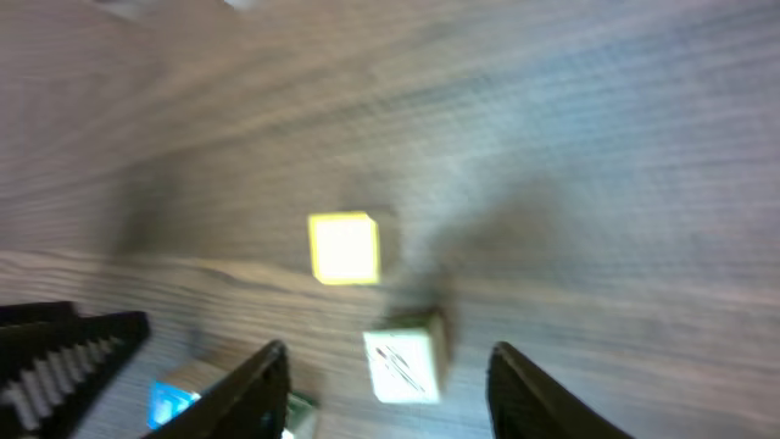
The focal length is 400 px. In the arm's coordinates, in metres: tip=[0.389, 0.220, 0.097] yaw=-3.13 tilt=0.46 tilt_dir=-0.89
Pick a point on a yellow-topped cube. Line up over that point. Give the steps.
Yellow-topped cube: at (343, 232)
Going straight down, the gripper lands at: (450, 275)
Error right in the image ≈ -0.044 m
Error up in the image ≈ 0.023 m
Image right, in the arm's axes = (cos(yaw), sin(yaw)) = (cos(-3.13), sin(-3.13)) = (-1.000, -0.012)
Image up, in the arm's axes = (-sin(yaw), cos(yaw)) = (0.012, -1.000)
Move = error right · image right + error up · image up = -0.044 · (-1.000, -0.012) + 0.023 · (0.012, -1.000) = (0.044, -0.022) m
New position = tip + move = (0.389, 0.220) + (0.044, -0.022) = (0.433, 0.198) m
Length of the move = √(0.044² + (-0.022)²) = 0.049 m
Already lined up (within 0.02 m)? 0.049 ≥ 0.02, so no
